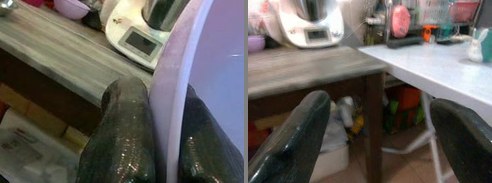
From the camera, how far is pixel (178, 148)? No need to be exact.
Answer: 6 centimeters
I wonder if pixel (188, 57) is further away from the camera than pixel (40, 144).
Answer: no
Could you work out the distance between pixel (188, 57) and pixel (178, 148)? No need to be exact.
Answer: 2 centimeters
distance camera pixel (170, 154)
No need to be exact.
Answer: 6 centimeters
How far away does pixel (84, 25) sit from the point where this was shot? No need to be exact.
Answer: 104 centimeters
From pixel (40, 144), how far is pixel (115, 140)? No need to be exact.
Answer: 103 centimeters
